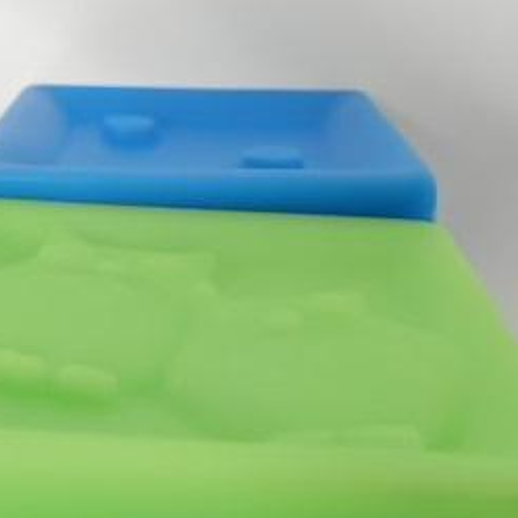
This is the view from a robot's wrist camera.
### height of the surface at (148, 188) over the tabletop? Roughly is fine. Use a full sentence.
Relative to the tabletop, the height of the surface at (148, 188) is 2in.

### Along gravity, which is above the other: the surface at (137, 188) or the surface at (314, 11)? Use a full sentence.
The one that's higher is the surface at (137, 188).

